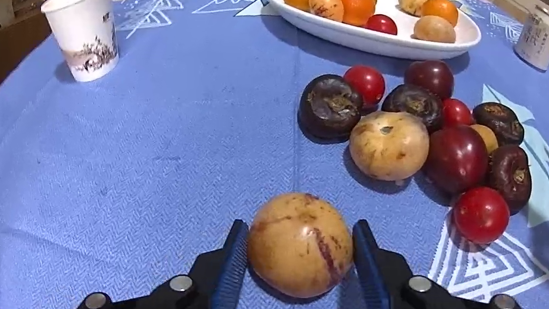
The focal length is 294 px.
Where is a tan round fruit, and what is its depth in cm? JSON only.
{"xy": [298, 245], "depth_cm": 10.1}
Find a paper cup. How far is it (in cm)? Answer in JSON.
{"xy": [84, 30], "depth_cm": 18.2}
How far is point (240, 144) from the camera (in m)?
0.177
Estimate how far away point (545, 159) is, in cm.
19.0
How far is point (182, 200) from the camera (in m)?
0.147
